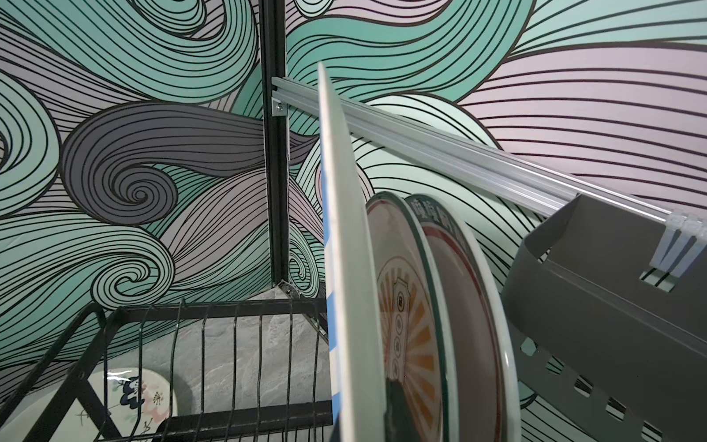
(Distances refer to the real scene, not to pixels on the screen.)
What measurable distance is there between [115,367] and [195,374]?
0.123 metres

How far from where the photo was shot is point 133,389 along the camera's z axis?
449 millimetres

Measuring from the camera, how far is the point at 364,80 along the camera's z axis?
392mm

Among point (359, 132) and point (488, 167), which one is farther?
point (359, 132)

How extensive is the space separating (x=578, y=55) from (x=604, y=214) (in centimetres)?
11.6

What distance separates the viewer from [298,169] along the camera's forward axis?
57.1cm

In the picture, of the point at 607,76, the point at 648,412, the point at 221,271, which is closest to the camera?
the point at 648,412

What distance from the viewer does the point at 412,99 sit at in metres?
0.342

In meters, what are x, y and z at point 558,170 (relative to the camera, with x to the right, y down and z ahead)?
(0.169, -0.039, 0.235)

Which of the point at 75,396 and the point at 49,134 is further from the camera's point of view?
the point at 49,134

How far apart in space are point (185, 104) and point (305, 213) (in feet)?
0.828

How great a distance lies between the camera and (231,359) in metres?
0.513

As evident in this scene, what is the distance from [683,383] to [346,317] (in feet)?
0.415

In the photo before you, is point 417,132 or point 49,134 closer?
point 417,132

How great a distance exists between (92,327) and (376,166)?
0.530 metres

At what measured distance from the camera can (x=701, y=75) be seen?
17.3cm

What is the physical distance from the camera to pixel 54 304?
474mm

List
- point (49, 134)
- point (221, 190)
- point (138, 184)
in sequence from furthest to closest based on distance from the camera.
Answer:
1. point (221, 190)
2. point (138, 184)
3. point (49, 134)

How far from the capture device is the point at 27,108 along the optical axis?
0.380 metres

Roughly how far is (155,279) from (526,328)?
601mm

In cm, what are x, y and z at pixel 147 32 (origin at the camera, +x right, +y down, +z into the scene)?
(-27.2, -23.4, 41.8)

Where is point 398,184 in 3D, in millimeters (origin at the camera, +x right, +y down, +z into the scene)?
(61, -45, 391)

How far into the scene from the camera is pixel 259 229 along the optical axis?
64.6cm
